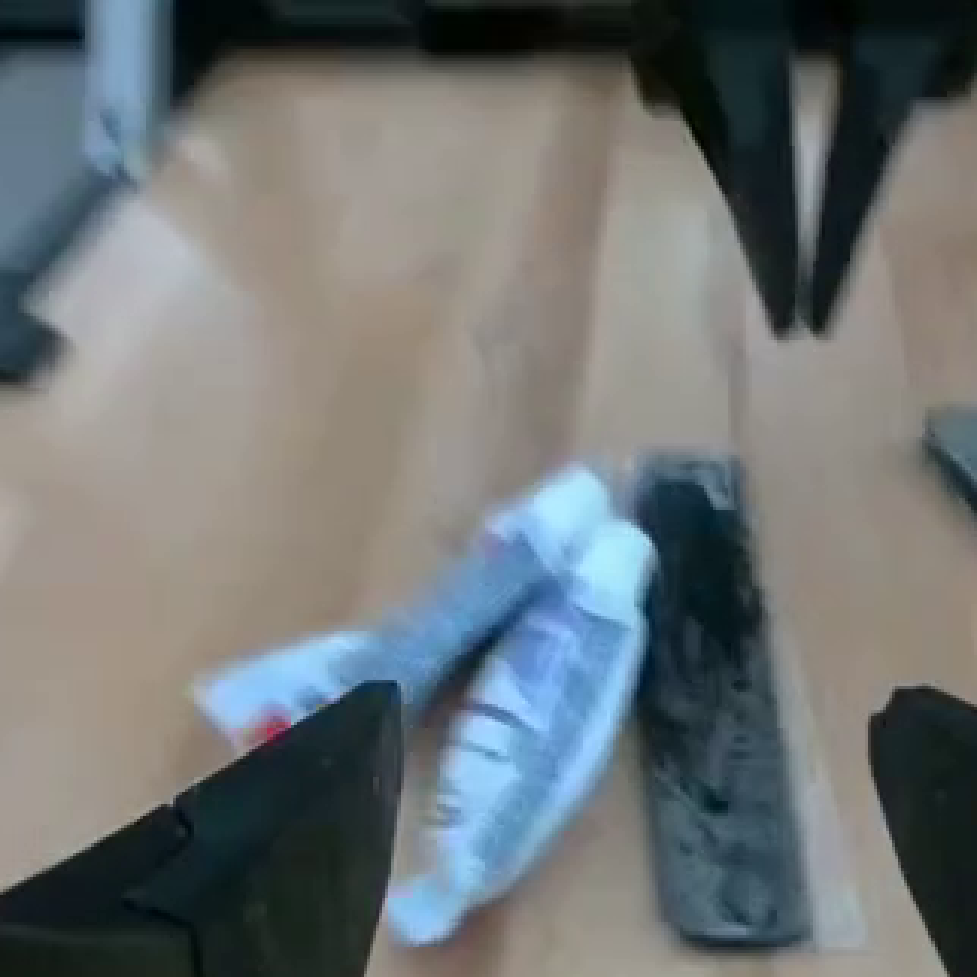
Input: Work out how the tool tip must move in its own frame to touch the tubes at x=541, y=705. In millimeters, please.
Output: left 10 millimeters, down 38 millimeters, forward 71 millimeters
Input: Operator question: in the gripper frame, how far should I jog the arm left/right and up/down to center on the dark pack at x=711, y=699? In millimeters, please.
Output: right 27 millimeters, down 47 millimeters
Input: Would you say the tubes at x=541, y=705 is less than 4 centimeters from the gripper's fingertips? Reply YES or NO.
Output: NO
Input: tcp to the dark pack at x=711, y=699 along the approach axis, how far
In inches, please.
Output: ~3.5 inches
